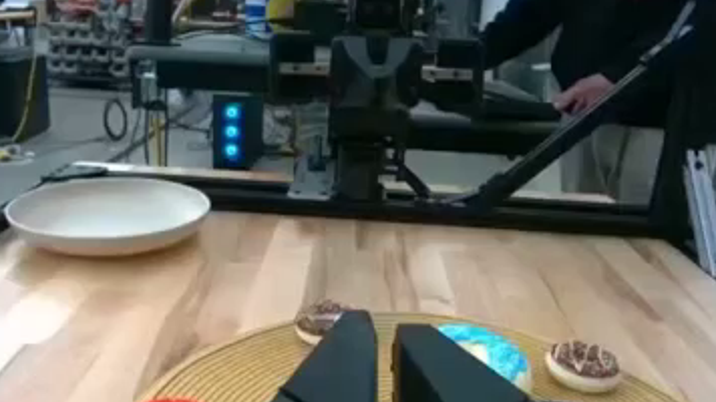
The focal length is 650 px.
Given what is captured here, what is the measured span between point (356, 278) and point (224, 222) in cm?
18.5

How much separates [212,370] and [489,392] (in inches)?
15.03

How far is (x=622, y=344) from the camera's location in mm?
524

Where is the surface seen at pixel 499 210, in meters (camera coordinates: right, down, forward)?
(0.171, 0.012, 0.796)

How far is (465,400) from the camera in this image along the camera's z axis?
73 millimetres

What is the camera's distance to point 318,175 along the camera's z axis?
833mm

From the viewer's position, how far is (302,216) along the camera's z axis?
0.75 metres

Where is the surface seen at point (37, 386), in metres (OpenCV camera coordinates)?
(-0.209, 0.121, 0.409)

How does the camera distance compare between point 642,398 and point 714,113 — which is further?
point 714,113

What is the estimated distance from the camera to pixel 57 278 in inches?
21.42

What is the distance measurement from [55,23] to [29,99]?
0.87m

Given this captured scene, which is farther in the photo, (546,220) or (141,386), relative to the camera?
(546,220)

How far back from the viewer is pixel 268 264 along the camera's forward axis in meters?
0.61

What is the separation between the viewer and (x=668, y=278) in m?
0.64

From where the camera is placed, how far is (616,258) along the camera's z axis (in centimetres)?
68.0

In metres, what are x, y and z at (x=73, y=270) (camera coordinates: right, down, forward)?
(-0.250, 0.061, 0.558)

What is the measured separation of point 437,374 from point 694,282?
0.65 metres

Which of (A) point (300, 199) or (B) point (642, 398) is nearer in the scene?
(B) point (642, 398)

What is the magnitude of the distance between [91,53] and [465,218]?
4.24m

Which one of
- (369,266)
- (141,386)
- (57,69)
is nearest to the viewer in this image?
(141,386)

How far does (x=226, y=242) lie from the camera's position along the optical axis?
0.64 meters

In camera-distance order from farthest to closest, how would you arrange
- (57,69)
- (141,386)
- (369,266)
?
(57,69) → (369,266) → (141,386)

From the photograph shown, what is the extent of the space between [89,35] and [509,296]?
4.41m
